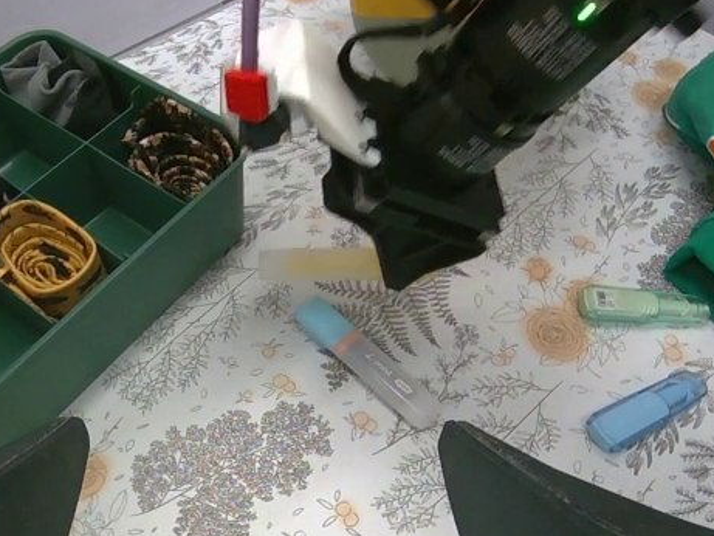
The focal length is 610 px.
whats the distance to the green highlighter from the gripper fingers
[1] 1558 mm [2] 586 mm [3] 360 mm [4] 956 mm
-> 3
